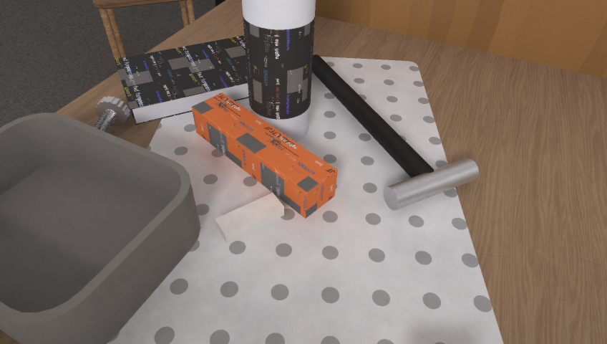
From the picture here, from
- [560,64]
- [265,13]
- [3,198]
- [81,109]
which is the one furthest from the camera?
[560,64]

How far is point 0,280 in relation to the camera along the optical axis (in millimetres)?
361

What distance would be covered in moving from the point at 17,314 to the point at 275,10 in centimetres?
32.3

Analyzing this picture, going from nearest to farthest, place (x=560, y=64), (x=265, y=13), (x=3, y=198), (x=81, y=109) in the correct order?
1. (x=265, y=13)
2. (x=3, y=198)
3. (x=81, y=109)
4. (x=560, y=64)

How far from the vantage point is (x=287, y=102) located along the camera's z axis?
466mm

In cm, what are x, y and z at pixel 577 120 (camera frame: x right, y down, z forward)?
(38.1, -7.1, 56.9)

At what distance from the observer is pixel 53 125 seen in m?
0.44

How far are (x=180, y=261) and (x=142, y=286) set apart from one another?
0.05m

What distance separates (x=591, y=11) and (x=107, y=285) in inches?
28.49

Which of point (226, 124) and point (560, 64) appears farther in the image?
point (560, 64)

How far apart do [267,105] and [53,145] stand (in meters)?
0.24

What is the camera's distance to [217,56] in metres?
0.61

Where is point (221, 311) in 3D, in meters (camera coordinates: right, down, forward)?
(-0.070, 0.119, 0.350)

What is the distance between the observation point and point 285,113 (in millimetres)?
477

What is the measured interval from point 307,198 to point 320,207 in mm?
37

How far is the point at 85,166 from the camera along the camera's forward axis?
18.40 inches

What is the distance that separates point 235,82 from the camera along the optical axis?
0.56 meters

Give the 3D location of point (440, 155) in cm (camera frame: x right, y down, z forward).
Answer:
(16.9, -2.0, 50.5)

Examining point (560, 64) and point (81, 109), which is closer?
point (81, 109)

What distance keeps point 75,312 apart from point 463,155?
43.9 cm

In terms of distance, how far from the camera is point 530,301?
14.47 inches

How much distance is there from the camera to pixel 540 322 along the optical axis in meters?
0.35
